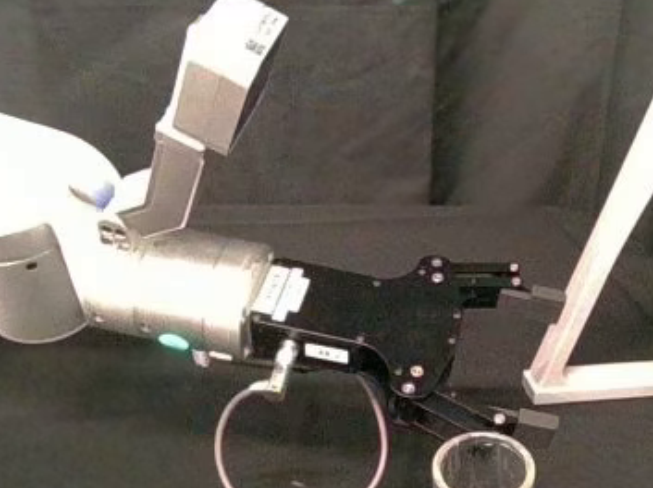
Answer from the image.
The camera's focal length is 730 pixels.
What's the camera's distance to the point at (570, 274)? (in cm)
66.2 cm
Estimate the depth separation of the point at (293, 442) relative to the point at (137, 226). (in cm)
10.7 cm
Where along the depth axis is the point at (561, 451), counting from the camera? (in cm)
43.4 cm
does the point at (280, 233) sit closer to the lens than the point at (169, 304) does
no
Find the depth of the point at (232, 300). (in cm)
34.2 cm
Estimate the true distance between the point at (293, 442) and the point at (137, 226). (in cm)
17.6 cm
